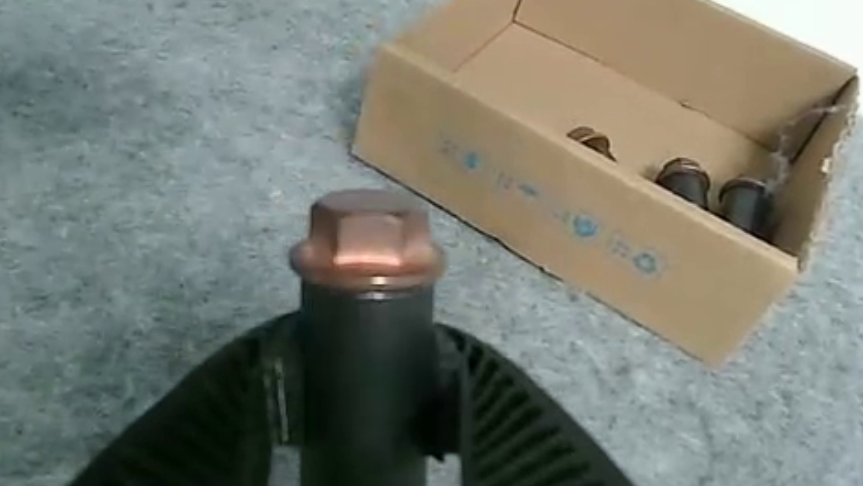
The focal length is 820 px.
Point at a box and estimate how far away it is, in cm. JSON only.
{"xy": [565, 39], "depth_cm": 40.2}
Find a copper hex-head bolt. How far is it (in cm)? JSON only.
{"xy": [371, 244], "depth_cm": 10.8}
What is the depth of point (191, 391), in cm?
10.3
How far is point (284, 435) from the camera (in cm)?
11.1
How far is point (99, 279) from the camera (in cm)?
24.5
